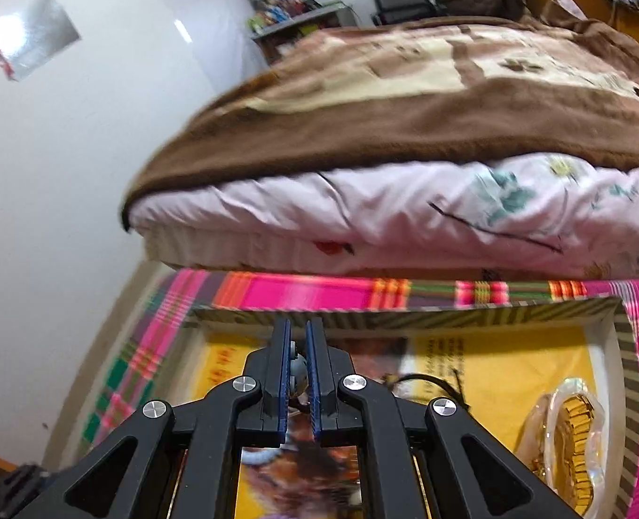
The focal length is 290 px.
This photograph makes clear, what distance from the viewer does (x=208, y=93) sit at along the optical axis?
4.817ft

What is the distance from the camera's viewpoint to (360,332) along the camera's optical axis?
18.7cm

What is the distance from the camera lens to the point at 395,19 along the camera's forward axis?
1563 millimetres

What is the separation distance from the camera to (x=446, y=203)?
325 mm

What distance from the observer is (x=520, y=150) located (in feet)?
1.041

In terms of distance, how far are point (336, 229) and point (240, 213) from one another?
0.167 meters

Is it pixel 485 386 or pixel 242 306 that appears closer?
pixel 485 386

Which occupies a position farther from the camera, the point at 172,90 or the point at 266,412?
the point at 172,90

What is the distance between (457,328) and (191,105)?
1.732 metres

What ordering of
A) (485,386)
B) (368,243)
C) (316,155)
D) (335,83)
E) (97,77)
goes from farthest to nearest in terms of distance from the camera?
(97,77)
(335,83)
(316,155)
(368,243)
(485,386)

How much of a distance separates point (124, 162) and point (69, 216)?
37.3cm

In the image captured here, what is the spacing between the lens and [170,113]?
126.2 cm

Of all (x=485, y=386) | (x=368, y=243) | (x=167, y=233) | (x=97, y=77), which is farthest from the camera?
(x=97, y=77)

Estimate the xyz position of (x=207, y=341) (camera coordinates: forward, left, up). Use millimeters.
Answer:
(235, 98, -73)

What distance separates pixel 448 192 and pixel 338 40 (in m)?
1.303

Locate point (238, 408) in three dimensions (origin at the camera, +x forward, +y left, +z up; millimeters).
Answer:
(70, 21, -41)

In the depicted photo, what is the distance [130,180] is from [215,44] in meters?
1.141

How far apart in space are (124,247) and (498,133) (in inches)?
55.21

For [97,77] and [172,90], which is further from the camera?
[172,90]

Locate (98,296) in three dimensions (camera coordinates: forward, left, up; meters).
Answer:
(0.990, 0.960, -0.171)

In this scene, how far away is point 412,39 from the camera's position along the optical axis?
843mm

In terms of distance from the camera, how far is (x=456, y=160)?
13.94 inches

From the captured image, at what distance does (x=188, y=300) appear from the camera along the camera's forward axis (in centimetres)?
28.3
